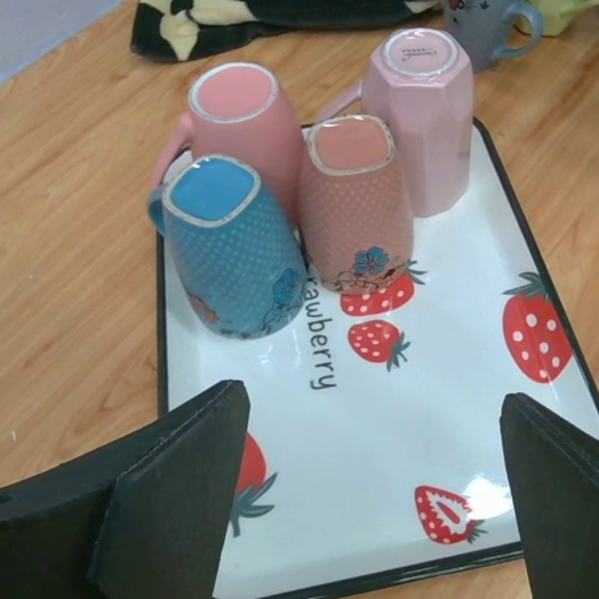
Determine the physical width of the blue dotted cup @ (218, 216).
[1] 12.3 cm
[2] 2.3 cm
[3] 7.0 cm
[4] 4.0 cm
[3] 7.0 cm
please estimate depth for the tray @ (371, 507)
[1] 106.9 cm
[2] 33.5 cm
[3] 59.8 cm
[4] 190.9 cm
[2] 33.5 cm
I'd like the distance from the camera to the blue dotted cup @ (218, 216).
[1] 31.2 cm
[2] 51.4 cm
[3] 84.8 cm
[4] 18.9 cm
[1] 31.2 cm
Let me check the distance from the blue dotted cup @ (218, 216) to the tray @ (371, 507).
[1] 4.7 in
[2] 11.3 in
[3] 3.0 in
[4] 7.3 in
[4] 7.3 in
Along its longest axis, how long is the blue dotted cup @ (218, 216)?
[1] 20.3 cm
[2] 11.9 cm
[2] 11.9 cm
